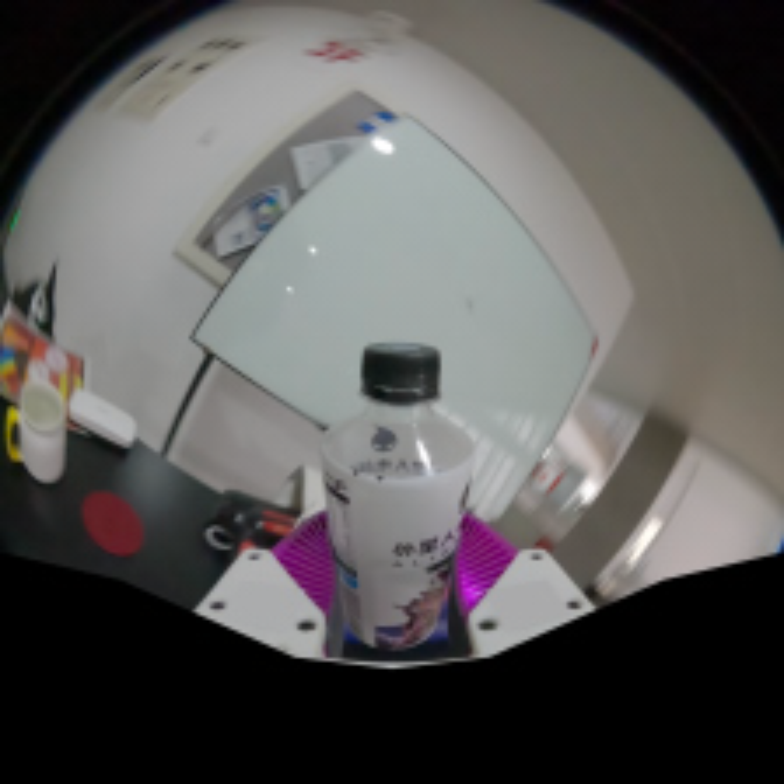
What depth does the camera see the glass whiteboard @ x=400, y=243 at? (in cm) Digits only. 73.7
